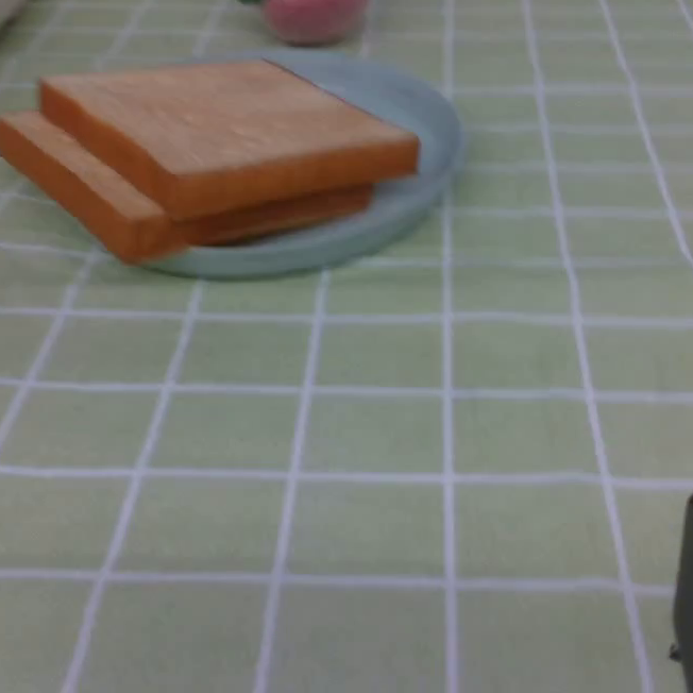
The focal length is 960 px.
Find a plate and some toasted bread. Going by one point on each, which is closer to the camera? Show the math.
Plate: at (367, 83), depth ~ 49.3 cm
Toasted bread: at (230, 138), depth ~ 37.4 cm
Compare the depths: 37.4 < 49.3
Answer: toasted bread
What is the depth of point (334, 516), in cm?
28.5
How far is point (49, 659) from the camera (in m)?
0.250
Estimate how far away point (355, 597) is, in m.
0.263
